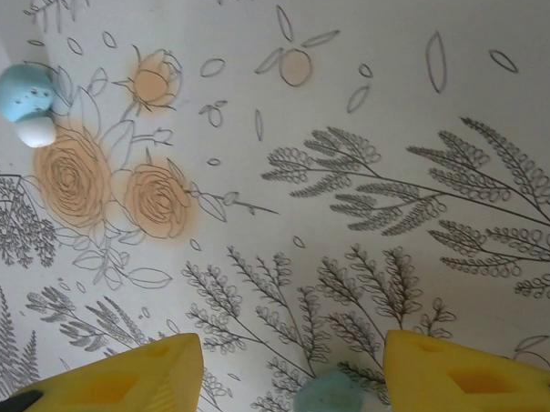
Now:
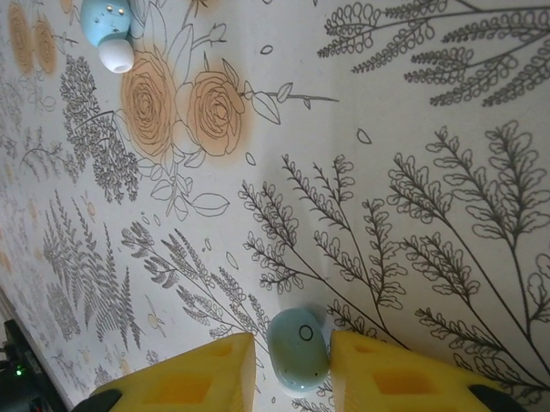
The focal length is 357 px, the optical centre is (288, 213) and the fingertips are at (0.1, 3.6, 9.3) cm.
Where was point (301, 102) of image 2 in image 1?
[246, 208]
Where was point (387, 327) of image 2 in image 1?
[316, 375]
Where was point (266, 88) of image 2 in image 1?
[212, 191]
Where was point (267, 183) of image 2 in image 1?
[212, 266]
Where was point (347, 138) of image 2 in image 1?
[285, 241]
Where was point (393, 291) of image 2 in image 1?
[321, 350]
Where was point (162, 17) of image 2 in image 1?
[96, 105]
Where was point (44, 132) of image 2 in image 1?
out of view
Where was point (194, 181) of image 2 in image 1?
[131, 256]
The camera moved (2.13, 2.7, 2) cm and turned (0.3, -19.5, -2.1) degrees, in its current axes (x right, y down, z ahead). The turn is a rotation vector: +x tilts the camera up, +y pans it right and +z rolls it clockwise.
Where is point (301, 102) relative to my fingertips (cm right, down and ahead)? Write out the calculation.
Same point in image 1: (246, 208)
Lens distortion: small
Without the rotation = (246, 208) rotated by (-0.3, 19.5, 2.1) degrees = (369, 211)
Shift in y = 211 - 102 = 109 px
Pixels from centre = 211 - 213 = -2 px
Depth = (focal length * move down - pixels from centre * move ahead) / shift = (357 * 2.7 - (-2) * 2) / 109 = (963.9 - (-4)) / 109 = 967.9 / 109 = 8.9 cm
Right of the camera = (x - centre x) * depth / focal length = (301 - 288) * 8.9 / 357 = 0.3 cm
Down from the camera = (y - centre y) * depth / focal length = (102 - 213) * 8.9 / 357 = -2.8 cm
Offset = (right, down, depth) - fingertips = (0.3, -2.8, 8.9) - (0.1, 3.6, 9.3) = (0.2, -6.4, -0.4) cm
Between the fingers? no
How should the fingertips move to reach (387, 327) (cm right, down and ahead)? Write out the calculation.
Same point in image 1: (316, 375)
Lens distortion: small
Without the rotation = (316, 375) rotated by (-0.3, 19.5, 2.1) degrees = (440, 395)
Shift in y = 395 - 327 = 68 px
Pixels from centre = 395 - 213 = 182 px
Depth = (focal length * move down - pixels from centre * move ahead) / shift = (357 * 2.7 - 182 * 2) / 68 = (963.9 - 364) / 68 = 599.9 / 68 = 8.8 cm
Right of the camera = (x - centre x) * depth / focal length = (387 - 288) * 8.8 / 357 = 2.4 cm
Down from the camera = (y - centre y) * depth / focal length = (327 - 213) * 8.8 / 357 = 2.8 cm
Offset = (right, down, depth) - fingertips = (2.4, 2.8, 8.8) - (0.1, 3.6, 9.3) = (2.3, -0.8, -0.5) cm
Between the fingers? maybe
